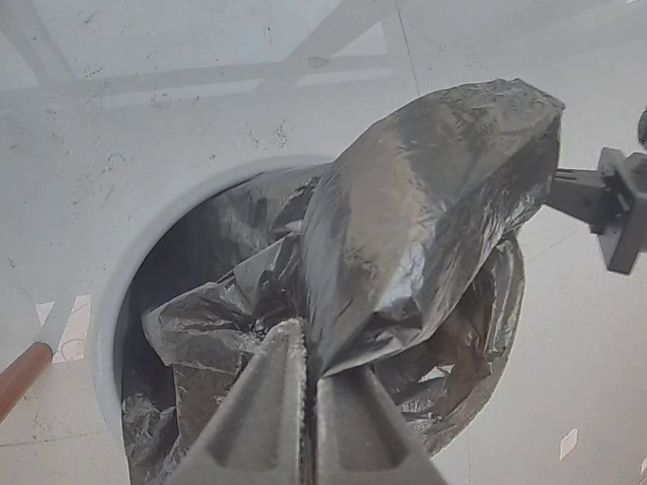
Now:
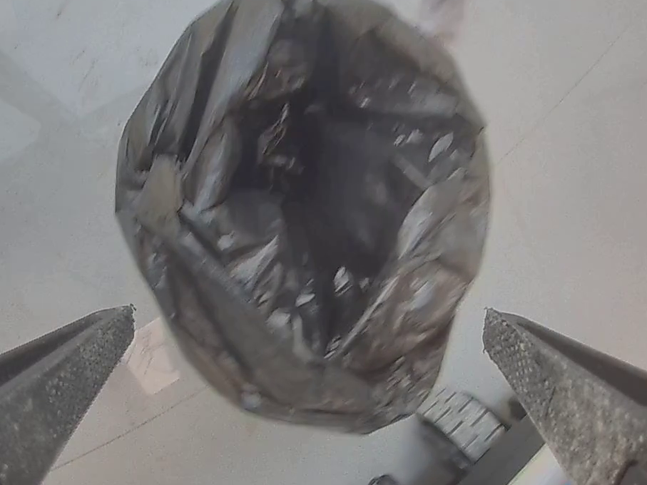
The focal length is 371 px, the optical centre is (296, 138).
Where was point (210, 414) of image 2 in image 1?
[111, 452]
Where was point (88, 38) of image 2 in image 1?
[108, 56]
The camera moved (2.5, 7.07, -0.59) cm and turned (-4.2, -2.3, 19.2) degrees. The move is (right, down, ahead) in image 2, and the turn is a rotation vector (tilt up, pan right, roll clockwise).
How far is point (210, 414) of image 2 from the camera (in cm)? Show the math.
Same point in image 1: (111, 452)
Lens distortion: too large to triangulate
Depth ≈ 36.7 cm
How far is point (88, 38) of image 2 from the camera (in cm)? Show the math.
Same point in image 1: (108, 56)
Lens distortion: too large to triangulate
Depth ≈ 40.2 cm
